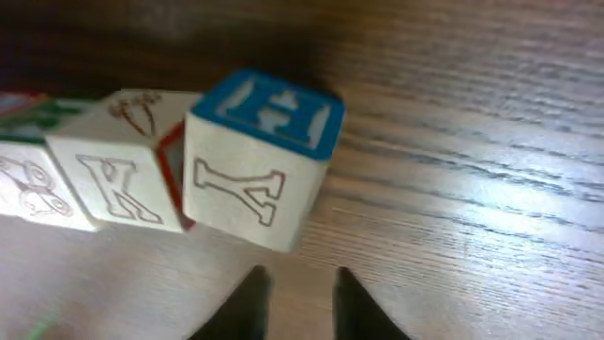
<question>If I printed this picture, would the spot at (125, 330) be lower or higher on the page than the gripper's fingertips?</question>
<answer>lower</answer>
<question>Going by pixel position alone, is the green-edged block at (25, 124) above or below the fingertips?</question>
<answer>above</answer>
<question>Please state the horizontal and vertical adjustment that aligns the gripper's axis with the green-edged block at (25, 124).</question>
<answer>left 7.6 cm, then up 4.7 cm</answer>
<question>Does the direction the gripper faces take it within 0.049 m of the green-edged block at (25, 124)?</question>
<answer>no</answer>
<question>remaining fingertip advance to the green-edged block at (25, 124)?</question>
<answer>1.0 cm</answer>
